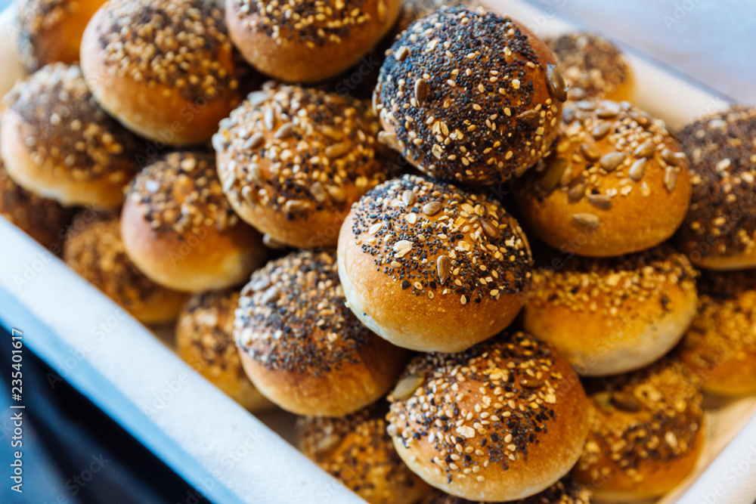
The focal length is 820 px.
Question: What is the distance between the camera and the dark poppy seed bun at (433, 264)?
Answer: ~30.0 cm

Question: 10 cm — is the seeded bun top at (470, 96) closer than that to the camera?
Answer: no

Question: Camera-to-pixel (502, 418) range?
Answer: ~31.1 cm

Question: Pixel (322, 2) is less than 14 cm from camera, true?
Answer: no

Question: Need depth of pixel (615, 272) from the camera.
Answer: ~34.8 cm

Question: Along the viewing direction, how far away is pixel (735, 368)?
Answer: ~37.0 cm

